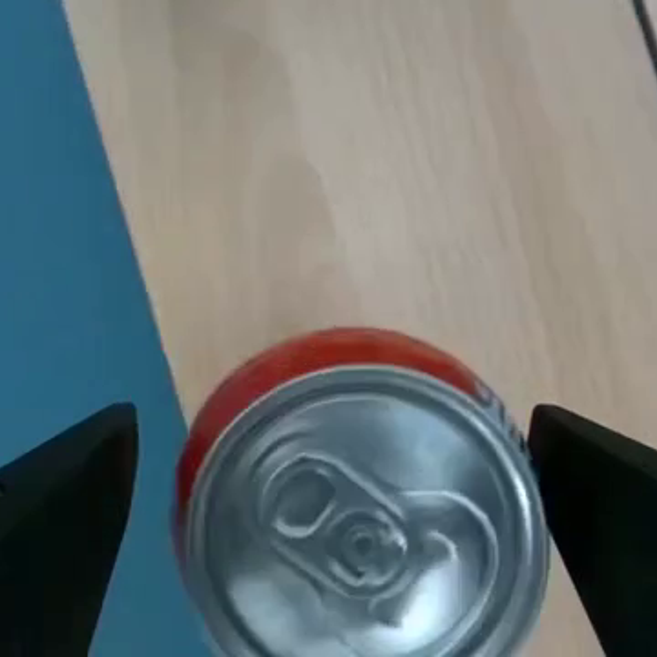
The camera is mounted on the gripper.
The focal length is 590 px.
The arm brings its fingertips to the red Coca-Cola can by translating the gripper 0.001 m to the right, 0.006 m down and 0.021 m back.
